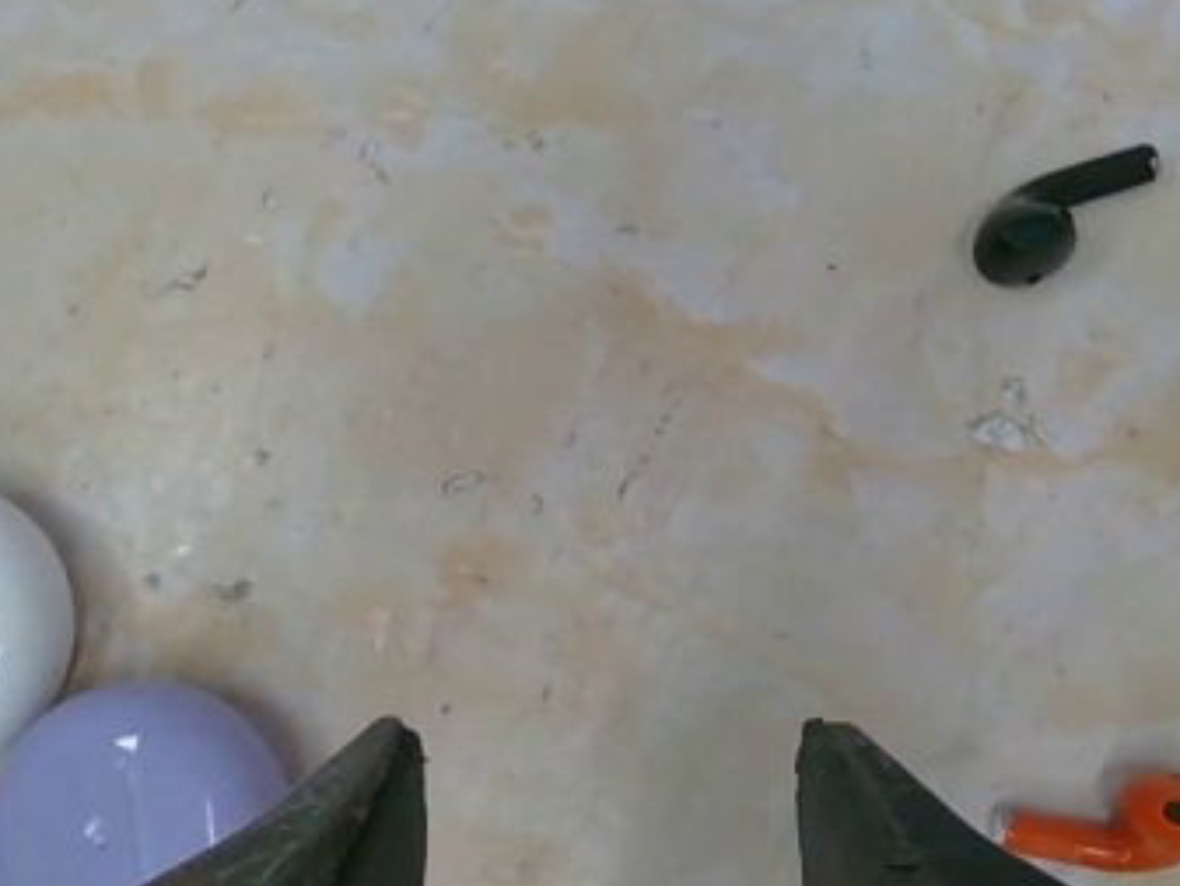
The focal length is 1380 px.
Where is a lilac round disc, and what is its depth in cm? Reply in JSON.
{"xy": [138, 775], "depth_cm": 20.8}
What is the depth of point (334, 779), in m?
0.124
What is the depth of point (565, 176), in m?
0.226
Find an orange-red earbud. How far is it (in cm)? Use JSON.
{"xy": [1171, 821], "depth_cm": 19.9}
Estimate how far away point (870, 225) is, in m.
0.218
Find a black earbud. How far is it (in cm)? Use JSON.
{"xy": [1024, 236], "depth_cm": 20.4}
